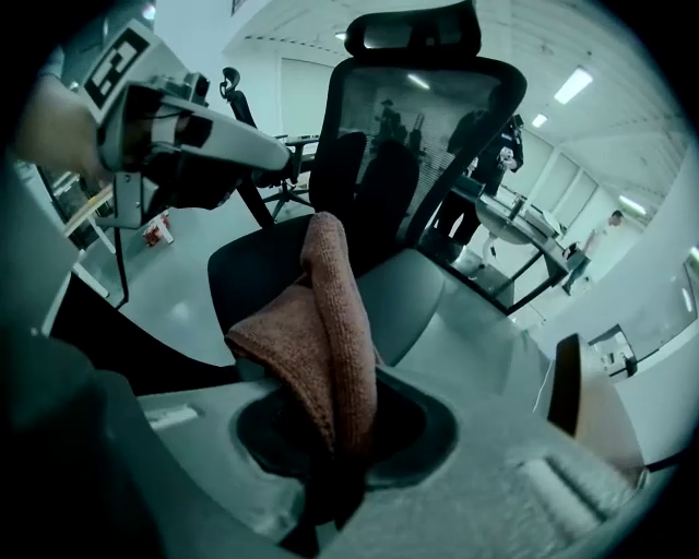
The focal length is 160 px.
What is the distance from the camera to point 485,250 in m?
1.075

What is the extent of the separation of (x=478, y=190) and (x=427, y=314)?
114.5 cm

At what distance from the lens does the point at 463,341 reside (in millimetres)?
845

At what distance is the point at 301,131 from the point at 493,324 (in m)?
5.240

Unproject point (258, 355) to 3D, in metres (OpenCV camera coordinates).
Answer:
(-0.051, 0.041, 0.079)

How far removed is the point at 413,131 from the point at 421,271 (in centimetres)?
31.0

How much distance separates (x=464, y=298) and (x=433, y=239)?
56.5cm

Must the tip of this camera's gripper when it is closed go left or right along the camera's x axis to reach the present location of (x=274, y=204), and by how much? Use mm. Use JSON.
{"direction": "left", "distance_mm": 787}

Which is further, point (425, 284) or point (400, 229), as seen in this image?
point (400, 229)

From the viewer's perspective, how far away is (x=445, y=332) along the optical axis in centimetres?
87.3

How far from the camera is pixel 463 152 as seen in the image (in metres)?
0.214

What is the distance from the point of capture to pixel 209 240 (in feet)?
3.806

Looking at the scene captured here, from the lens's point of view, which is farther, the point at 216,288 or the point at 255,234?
the point at 255,234

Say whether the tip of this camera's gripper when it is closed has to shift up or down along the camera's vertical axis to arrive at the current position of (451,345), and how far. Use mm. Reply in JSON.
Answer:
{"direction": "down", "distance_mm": 317}

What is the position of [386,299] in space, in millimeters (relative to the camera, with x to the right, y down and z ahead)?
(33, 18, 153)

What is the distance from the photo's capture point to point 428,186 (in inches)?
11.30

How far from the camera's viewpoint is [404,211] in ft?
1.126

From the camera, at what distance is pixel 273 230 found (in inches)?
21.42

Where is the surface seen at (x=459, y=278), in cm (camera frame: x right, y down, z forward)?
(82.3, -1.5, 113.3)

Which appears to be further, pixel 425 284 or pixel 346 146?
pixel 346 146

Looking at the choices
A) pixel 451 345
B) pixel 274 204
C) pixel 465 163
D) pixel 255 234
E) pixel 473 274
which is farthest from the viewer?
pixel 274 204

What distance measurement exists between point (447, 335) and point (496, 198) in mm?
1109

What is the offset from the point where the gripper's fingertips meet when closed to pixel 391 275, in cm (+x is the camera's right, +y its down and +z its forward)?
(5.0, -5.9, 6.8)

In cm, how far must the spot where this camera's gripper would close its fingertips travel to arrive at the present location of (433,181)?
34.6

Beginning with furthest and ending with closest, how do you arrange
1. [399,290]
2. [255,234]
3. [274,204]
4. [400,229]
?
[274,204]
[255,234]
[400,229]
[399,290]

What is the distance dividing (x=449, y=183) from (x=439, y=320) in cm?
85.9

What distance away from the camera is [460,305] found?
0.995m
